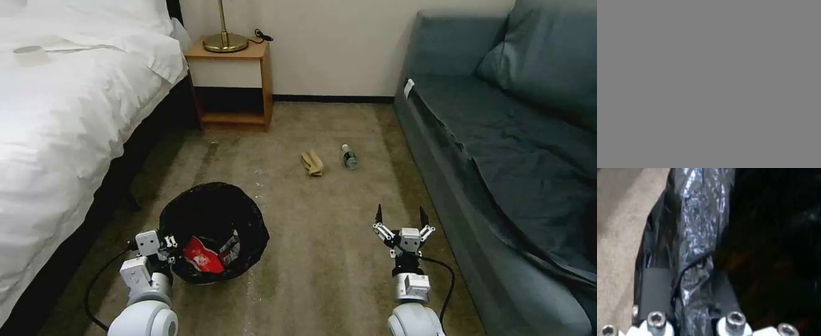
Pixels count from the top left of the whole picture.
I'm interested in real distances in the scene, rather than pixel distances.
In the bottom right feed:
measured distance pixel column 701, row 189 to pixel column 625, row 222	65.8 cm
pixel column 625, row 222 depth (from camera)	71.9 cm
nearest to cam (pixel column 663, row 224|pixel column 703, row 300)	pixel column 703, row 300
